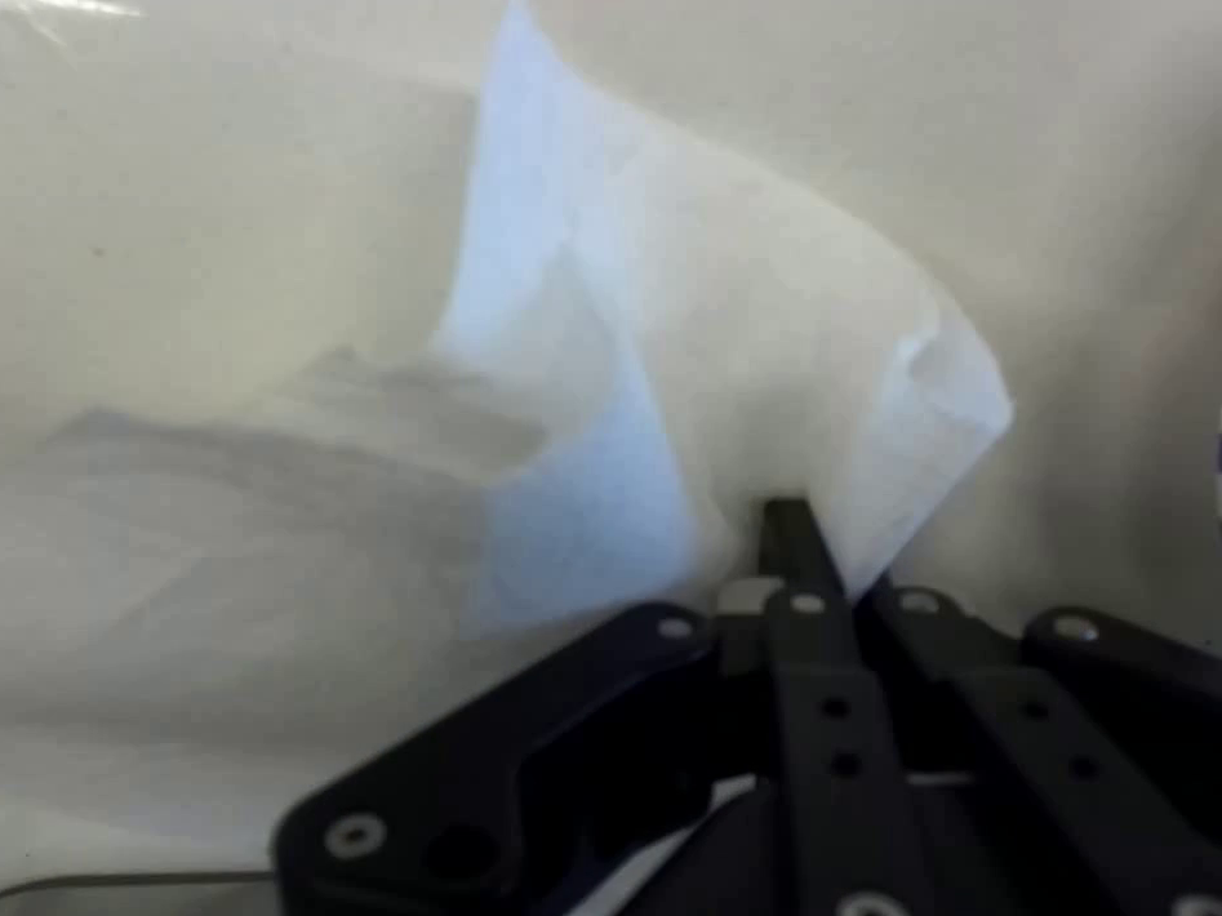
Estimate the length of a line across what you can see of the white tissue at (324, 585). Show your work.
Real size ≈ 17.4 cm
Opposite edges: (48, 805), (813, 197)
Size in pixels = sqrt((813 - 48)^2 + (805 - 197)^2) = 977 px
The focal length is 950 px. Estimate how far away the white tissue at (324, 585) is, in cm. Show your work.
Distance from the camera = focal length * real size / size in pixels = 950 * 17.4 / 977 = 16.9 cm
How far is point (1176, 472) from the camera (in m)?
0.175
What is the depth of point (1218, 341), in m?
0.165
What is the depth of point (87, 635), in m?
0.159
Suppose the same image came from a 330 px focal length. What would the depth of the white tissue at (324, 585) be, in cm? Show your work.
Distance from the camera = focal length * real size / size in pixels = 330 * 17.4 / 977 = 5.9 cm
